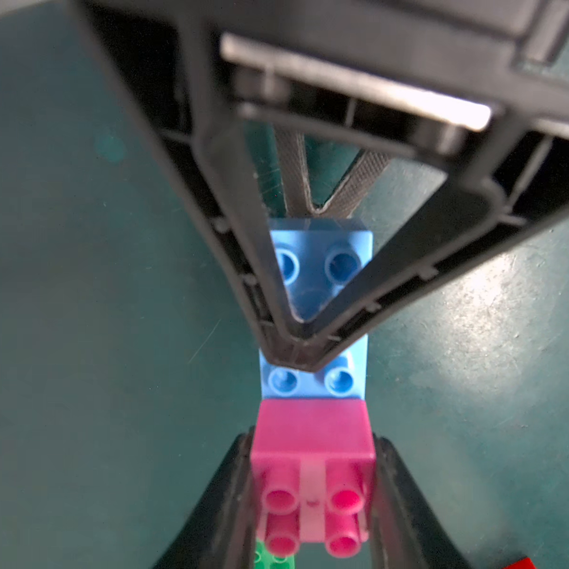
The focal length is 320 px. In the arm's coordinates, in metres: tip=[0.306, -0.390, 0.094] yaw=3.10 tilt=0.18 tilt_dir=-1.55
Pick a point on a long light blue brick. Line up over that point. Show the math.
Long light blue brick: at (311, 268)
Spot straight below the gripper: (317, 457)
Error right in the picture: about -0.001 m
Error up in the picture: about 0.053 m
Picture right, in the arm's axes = (cos(yaw), sin(yaw)) = (cos(3.10), sin(3.10)) = (-0.999, 0.042)
Picture up, in the arm's axes = (-sin(yaw), cos(yaw)) = (-0.042, -0.999)
Move = error right * picture right + error up * picture up = -0.001 * (-0.999, 0.042) + 0.053 * (-0.042, -0.999) = (-0.001, -0.053) m
Goal = tip + move = (0.306, -0.390) + (-0.001, -0.053) = (0.305, -0.443) m
Length of the move = sqrt((-0.001)^2 + (-0.053)^2) = 0.053 m
Lined up to begin with (within 0.02 m)? 0.053 >= 0.02, so no
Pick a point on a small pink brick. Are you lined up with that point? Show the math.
Small pink brick: at (311, 426)
Spot straight below the gripper: (317, 457)
Error right in the picture: about -0.001 m
Error up in the picture: about 0.015 m
Picture right, in the arm's axes = (cos(yaw), sin(yaw)) = (cos(3.10), sin(3.10)) = (-0.999, 0.042)
Picture up, in the arm's axes = (-sin(yaw), cos(yaw)) = (-0.042, -0.999)
Move = error right * picture right + error up * picture up = -0.001 * (-0.999, 0.042) + 0.015 * (-0.042, -0.999) = (0.000, -0.015) m
Goal = tip + move = (0.306, -0.390) + (0.000, -0.015) = (0.306, -0.405) m
Length of the move = sqrt(0.000^2 + (-0.015)^2) = 0.015 m
Lined up (within 0.02 m)? 0.015 < 0.02, so yes
